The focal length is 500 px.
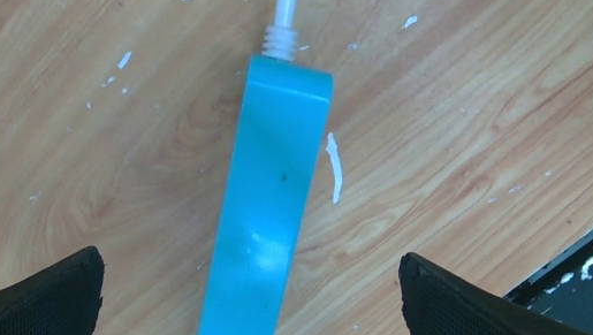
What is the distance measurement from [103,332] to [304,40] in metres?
0.177

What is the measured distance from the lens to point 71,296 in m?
0.116

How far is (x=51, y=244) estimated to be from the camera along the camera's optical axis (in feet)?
0.766

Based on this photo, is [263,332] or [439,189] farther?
[439,189]

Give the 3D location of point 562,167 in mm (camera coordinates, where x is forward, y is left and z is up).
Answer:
(244, -123, 0)

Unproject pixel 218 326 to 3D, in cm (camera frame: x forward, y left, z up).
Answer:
(19.5, 3.2, -6.4)

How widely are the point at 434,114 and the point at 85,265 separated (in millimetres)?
166

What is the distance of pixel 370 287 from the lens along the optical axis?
9.91 inches

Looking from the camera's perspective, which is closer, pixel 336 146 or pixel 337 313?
pixel 336 146

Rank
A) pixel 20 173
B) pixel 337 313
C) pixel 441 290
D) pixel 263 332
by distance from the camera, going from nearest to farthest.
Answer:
pixel 441 290 → pixel 263 332 → pixel 20 173 → pixel 337 313

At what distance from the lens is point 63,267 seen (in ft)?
0.378

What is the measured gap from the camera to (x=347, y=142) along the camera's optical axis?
232 mm

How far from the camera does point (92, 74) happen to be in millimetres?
216

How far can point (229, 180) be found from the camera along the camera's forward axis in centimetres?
18.0

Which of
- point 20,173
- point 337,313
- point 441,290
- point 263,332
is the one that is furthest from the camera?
point 337,313

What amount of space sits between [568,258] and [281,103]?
17.7 centimetres

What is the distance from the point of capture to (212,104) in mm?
223

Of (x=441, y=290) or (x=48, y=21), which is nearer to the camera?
(x=441, y=290)

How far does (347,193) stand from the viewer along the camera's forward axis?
9.39 inches

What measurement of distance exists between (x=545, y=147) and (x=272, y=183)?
13.7 centimetres

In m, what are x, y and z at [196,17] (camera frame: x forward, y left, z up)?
(0.213, 0.043, 0.064)

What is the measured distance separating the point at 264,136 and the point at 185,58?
0.214 ft

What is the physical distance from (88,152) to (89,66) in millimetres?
39
